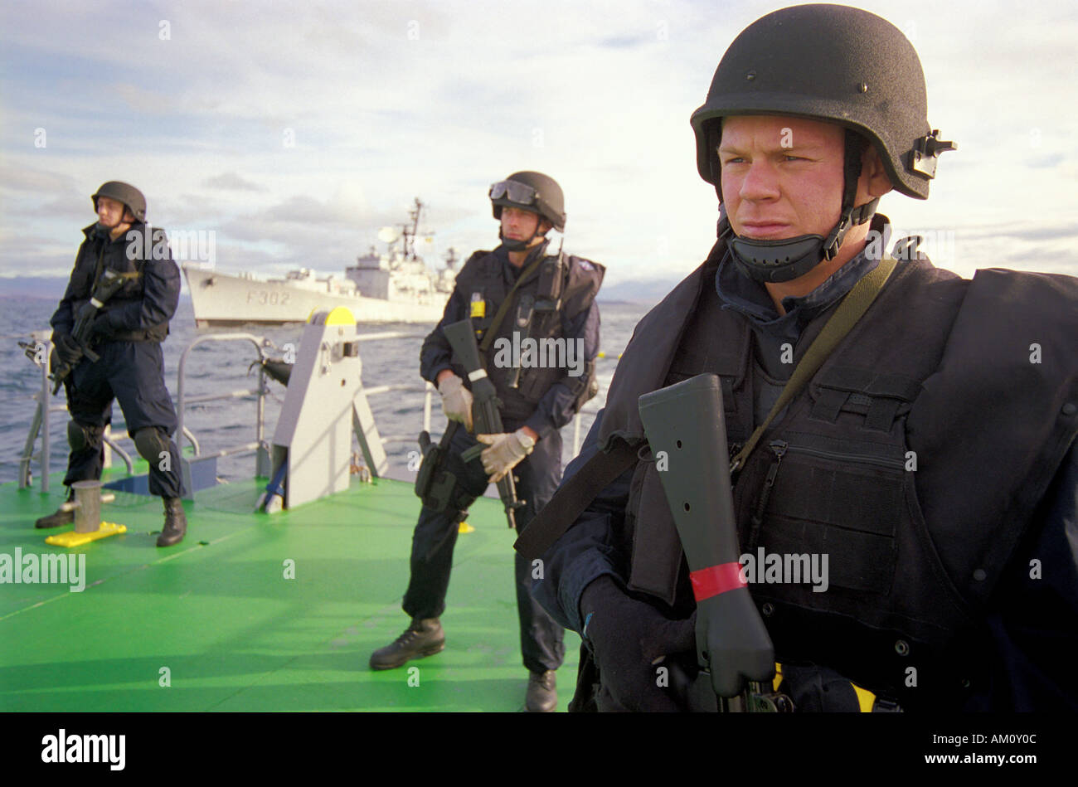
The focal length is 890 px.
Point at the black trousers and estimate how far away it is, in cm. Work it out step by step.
Position in the image: (444, 542)
Endpoints: (507, 426), (524, 665)
Size in pixels = √((524 - 507)² + (665 - 426)²) = 240 px
True size ≈ 75.7 cm
Distance from the camera = focal length · true size / size in pixels = 890 · 75.7 / 240 = 280.7 cm
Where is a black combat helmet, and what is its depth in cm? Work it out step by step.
Position in the image: (531, 196)
Endpoints: (491, 187), (564, 206)
Size in pixels = √((564 - 491)² + (206 - 187)²) = 75 px
True size ≈ 24.4 cm
Distance from the camera = focal length · true size / size in pixels = 890 · 24.4 / 75 = 289.5 cm
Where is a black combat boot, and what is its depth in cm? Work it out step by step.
Position in the image: (410, 645)
Endpoints: (371, 667), (441, 628)
Size in pixels = √((441 - 371)² + (667 - 628)²) = 80 px
True size ≈ 25.4 cm
Distance from the camera = focal length · true size / size in pixels = 890 · 25.4 / 80 = 282.6 cm
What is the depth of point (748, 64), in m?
1.455
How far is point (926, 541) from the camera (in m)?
1.274
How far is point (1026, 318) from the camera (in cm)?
128.9
